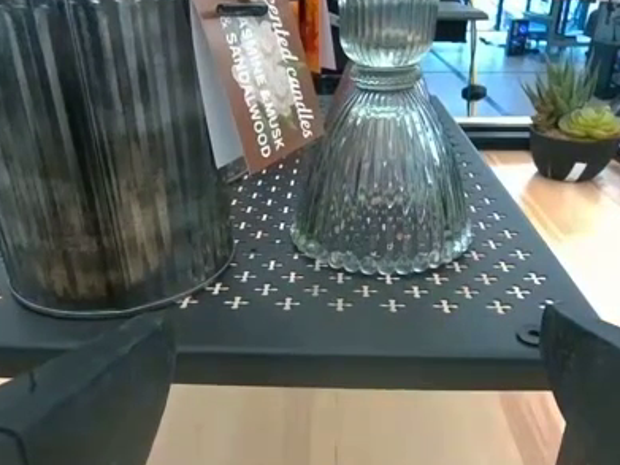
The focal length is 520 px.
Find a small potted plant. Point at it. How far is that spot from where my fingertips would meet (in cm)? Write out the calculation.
Where the fingertips would meet: pixel (364, 327), depth ≈ 10.9 cm
Small potted plant: pixel (577, 130), depth ≈ 58.7 cm
Ahead = object depth - fingertip depth = 58.7 - 10.9 = 47.8 cm
Right of the fingertips ≈ 29.2 cm
Down from the fingertips ≈ -14.3 cm
Total distance = √(ahead² + right² + down²) = √(47.8² + 29.2² + (-14.3)²) = 57.8 cm
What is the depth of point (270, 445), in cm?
28.0
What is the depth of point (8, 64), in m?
0.12
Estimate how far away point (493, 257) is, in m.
0.18
